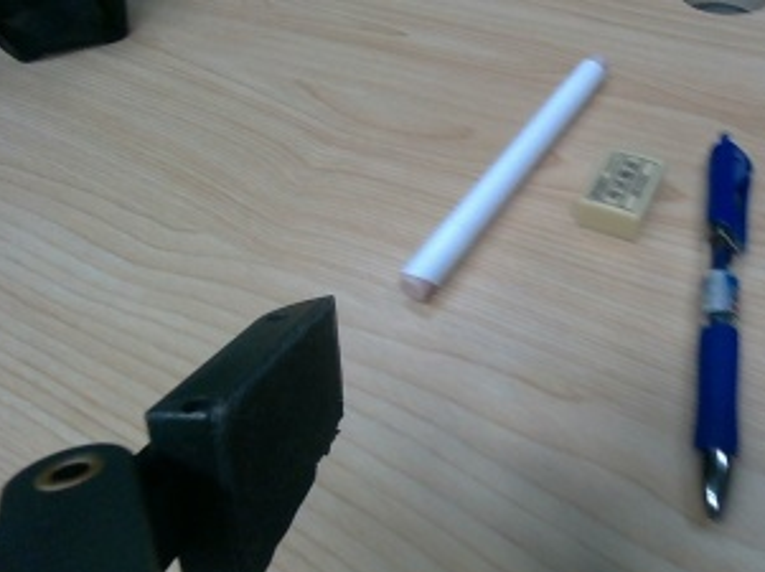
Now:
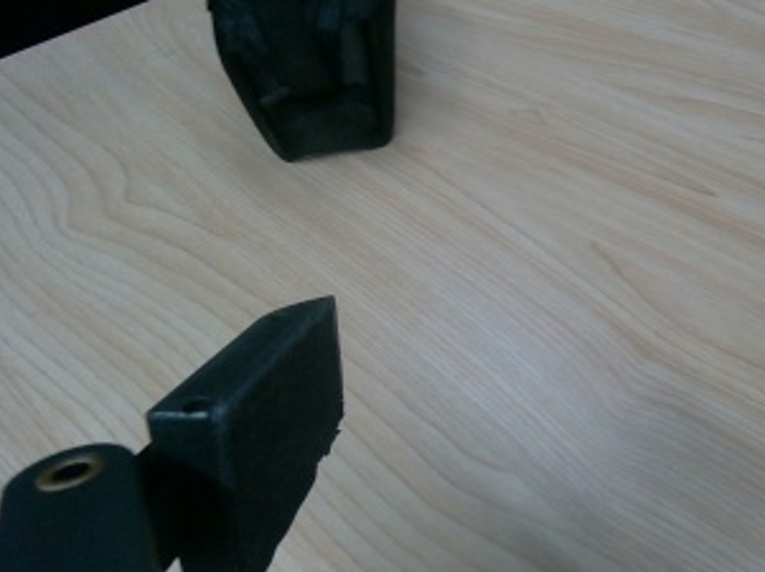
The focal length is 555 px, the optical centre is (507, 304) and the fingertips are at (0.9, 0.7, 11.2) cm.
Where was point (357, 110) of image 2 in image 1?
[81, 3]
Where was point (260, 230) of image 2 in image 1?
out of view
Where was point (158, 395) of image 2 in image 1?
out of view
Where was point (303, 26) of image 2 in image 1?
out of view
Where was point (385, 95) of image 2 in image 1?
out of view
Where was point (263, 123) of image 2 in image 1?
out of view
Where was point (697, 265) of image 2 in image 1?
[380, 81]
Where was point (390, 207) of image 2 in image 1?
[123, 82]
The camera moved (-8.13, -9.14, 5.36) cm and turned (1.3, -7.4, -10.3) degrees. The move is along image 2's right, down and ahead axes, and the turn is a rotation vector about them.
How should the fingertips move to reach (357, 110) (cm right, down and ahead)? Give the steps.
Match in image 1: (81, 3)
Lens distortion: small
Without the rotation = (81, 3) rotated by (-1.3, 7.4, 10.3) degrees = (241, -17)
Shift in y = -17 - 110 = -127 px
Pixels from centre = -17 - 304 = -321 px
Depth = (focal length × move down - pixels from centre × move ahead) / shift = (555 × (-9.14) - (-321) × 5.36) / (-127) = (-5072.7 - (-1720.56)) / (-127) = -3352.14 / (-127) = 26.4 cm
Right of the camera = (x - centre x) × depth / focal length = (357 - 507) × 26.4 / 555 = -7.1 cm
Down from the camera = (y - centre y) × depth / focal length = (110 - 304) × 26.4 / 555 = -9.2 cm
From the fingertips = (right, down, depth) - fingertips = (-7.1, -9.2, 26.4) - (0.9, 0.7, 11.2) = (-8.0, -9.9, 15.2) cm
Between the fingers? no
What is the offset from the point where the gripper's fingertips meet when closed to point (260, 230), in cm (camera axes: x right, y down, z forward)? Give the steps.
Match in image 1: out of view, so can't triangulate
Depth ≈ 24.0 cm
Right of the camera = (x - centre x) × depth / focal length = (260 - 507) × 24.0 / 555 = -10.7 cm
Down from the camera = (y - centre y) × depth / focal length = (230 - 304) × 24.0 / 555 = -3.2 cm
From the fingertips = (right, down, depth) - fingertips = (-10.7, -3.2, 24.0) - (0.9, 0.7, 11.2) = (-11.6, -3.9, 12.8) cm
Between the fingers? no
